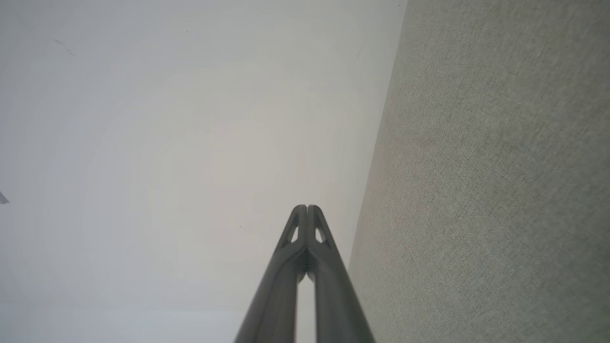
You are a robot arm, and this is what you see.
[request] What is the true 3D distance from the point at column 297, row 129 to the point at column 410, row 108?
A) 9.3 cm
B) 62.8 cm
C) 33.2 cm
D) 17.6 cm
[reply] C
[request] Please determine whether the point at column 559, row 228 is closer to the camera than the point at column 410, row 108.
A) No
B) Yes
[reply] B
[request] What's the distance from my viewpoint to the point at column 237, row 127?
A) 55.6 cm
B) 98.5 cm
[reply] A
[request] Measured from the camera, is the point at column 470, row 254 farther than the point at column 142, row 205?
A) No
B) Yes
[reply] A
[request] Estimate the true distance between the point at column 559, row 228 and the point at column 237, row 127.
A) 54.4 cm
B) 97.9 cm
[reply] A
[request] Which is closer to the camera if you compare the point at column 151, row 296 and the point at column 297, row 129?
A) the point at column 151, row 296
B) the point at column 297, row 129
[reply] B
